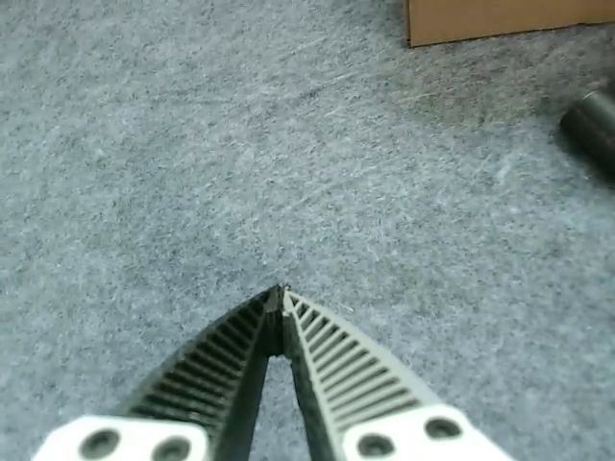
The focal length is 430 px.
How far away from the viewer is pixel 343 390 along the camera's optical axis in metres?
0.088

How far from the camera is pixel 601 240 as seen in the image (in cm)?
14.7

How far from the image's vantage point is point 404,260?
0.162m

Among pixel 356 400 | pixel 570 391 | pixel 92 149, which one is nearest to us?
pixel 356 400

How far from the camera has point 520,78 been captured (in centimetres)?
17.1

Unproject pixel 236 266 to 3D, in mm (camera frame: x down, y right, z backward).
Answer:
(15, -29, -179)

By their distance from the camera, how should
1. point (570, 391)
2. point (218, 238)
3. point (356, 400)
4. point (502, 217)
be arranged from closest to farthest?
point (356, 400) < point (570, 391) < point (502, 217) < point (218, 238)

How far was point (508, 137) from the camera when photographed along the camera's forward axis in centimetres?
16.5

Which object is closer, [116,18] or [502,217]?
[502,217]

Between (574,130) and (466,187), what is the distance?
0.130ft

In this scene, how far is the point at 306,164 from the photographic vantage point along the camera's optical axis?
0.605 ft

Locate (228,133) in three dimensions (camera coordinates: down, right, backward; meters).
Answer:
(-0.045, -0.036, -0.200)

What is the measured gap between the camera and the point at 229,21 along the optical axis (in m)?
0.220

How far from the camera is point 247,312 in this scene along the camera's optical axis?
0.381ft

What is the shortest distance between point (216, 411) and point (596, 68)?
178mm

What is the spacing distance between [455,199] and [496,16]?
7.2 cm

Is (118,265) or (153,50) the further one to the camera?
(153,50)

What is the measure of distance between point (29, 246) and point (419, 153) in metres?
0.188

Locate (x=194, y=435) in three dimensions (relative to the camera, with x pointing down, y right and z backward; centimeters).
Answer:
(3.4, -1.9, -7.3)

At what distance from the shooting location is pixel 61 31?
0.832 ft

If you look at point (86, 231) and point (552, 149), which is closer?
point (552, 149)

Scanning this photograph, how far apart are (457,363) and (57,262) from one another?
0.180 m

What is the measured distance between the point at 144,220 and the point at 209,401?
0.431 feet
